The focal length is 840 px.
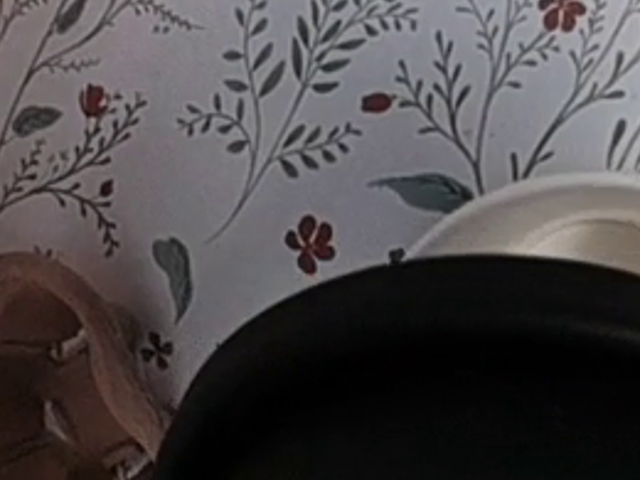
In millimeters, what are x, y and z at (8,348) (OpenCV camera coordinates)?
(-108, 37, 276)

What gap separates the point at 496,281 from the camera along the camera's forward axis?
7.5cm

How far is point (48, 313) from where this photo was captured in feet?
0.874

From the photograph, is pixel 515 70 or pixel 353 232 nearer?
pixel 515 70

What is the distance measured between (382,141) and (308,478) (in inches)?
7.31

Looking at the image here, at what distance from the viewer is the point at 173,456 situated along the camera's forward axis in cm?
9.1

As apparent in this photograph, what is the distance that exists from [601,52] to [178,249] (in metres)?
0.149

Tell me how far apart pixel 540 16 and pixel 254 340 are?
182mm

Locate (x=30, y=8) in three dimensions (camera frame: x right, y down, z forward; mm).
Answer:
(-109, -82, 291)

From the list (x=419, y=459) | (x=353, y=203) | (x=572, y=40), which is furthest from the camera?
(x=353, y=203)

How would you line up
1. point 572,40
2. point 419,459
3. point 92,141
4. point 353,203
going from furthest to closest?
point 92,141, point 353,203, point 572,40, point 419,459

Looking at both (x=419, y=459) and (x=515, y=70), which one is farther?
(x=515, y=70)

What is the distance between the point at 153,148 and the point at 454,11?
109mm

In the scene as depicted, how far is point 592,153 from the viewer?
0.233 metres

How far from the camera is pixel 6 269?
24.6 cm

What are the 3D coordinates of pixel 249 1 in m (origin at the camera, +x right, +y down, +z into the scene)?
(-0.024, -0.076, 0.263)

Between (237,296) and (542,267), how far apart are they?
0.669ft

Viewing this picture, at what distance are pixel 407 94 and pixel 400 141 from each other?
0.56 inches

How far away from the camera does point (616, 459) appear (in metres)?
0.065

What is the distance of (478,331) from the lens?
7.3cm

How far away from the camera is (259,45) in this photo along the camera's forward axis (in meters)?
0.263

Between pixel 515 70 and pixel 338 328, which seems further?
pixel 515 70

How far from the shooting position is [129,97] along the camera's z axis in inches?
11.02
